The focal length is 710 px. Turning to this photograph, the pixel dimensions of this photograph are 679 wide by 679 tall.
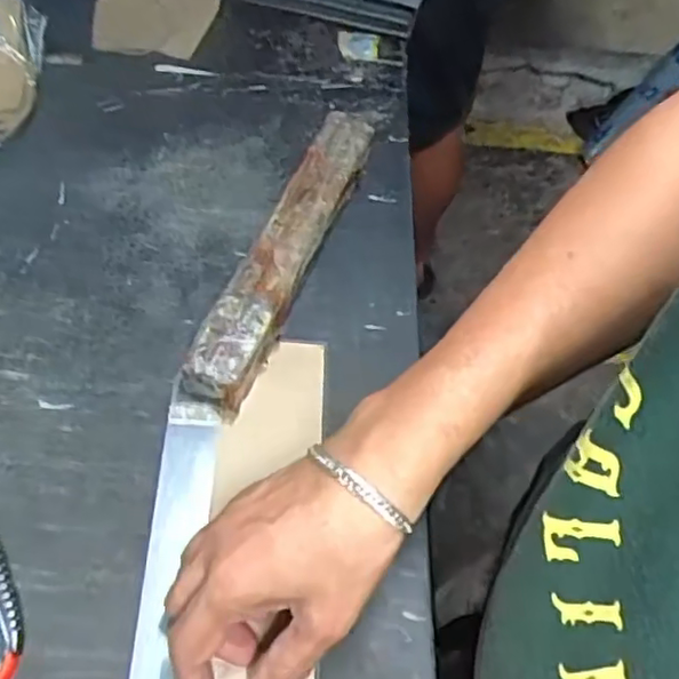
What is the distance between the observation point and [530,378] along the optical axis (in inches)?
12.55

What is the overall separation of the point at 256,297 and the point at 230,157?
0.180m

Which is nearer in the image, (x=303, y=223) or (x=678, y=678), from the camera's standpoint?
(x=678, y=678)

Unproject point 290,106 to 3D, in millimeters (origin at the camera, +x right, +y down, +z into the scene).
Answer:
(-43, -205, 624)

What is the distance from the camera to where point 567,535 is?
24.8cm

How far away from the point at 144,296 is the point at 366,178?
0.197m

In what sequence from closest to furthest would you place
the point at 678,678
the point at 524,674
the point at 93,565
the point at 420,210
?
the point at 678,678
the point at 524,674
the point at 93,565
the point at 420,210

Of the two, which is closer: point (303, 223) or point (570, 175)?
point (303, 223)

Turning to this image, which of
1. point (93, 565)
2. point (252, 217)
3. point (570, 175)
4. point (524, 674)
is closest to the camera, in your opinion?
point (524, 674)

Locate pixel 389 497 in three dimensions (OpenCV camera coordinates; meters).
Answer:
(0.022, 0.069, 0.310)

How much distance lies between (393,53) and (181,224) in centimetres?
31.3

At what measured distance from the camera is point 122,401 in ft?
1.474

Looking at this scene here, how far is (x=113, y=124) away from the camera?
60.2cm

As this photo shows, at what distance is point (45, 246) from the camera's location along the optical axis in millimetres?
516

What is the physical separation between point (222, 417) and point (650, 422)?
0.280 meters

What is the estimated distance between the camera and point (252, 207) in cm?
55.3

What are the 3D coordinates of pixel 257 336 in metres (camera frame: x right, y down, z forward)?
(-0.051, -0.002, 0.445)

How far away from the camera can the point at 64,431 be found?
1.434ft

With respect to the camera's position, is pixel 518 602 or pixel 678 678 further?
pixel 518 602

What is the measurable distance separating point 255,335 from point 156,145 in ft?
0.766

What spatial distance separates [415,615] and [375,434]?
0.132m

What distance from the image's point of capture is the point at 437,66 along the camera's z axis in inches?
47.09

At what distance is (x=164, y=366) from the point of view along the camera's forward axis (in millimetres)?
466
